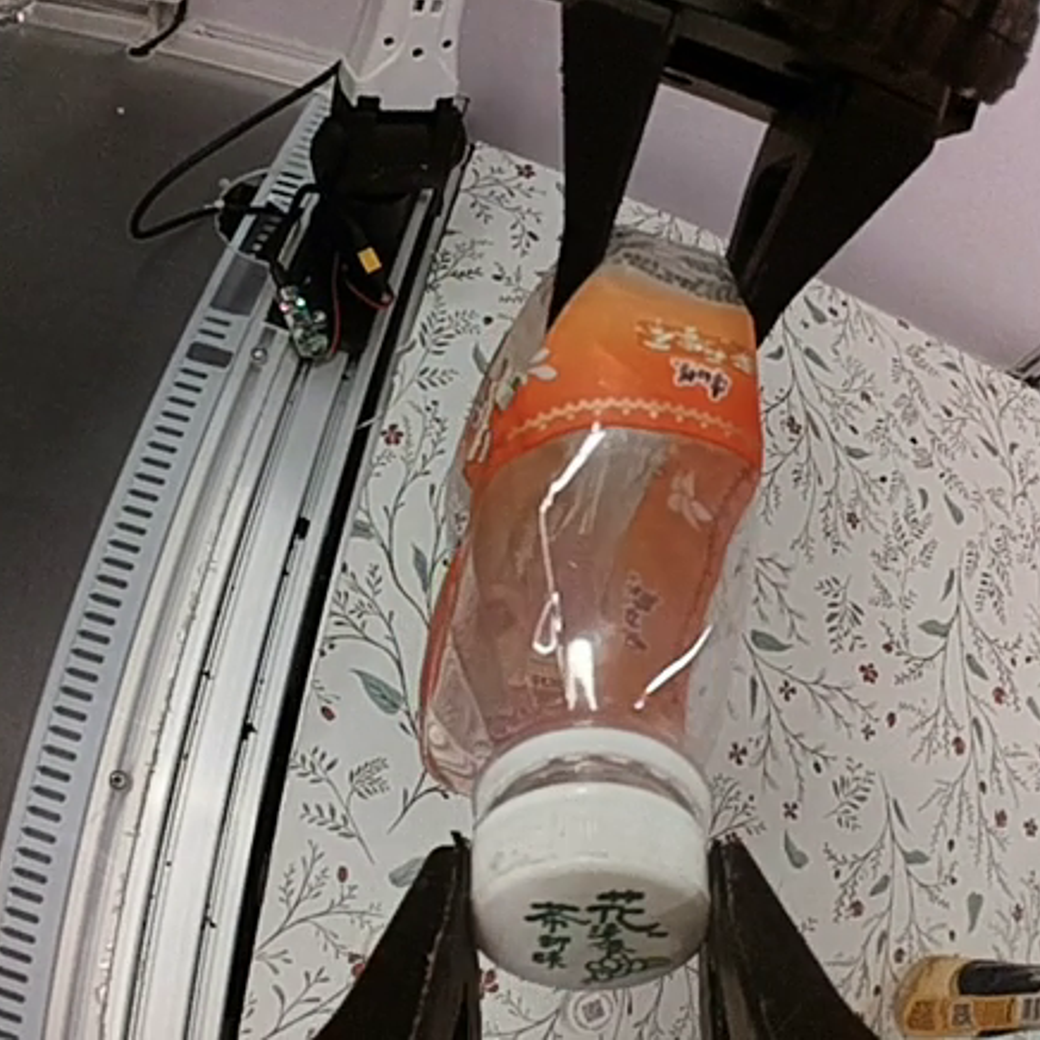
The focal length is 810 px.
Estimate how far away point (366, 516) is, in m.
0.474
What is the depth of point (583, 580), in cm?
11.3
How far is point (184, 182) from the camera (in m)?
0.533
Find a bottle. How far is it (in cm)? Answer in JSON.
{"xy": [587, 616], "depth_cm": 11.1}
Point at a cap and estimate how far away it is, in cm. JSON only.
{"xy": [587, 874], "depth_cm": 7.8}
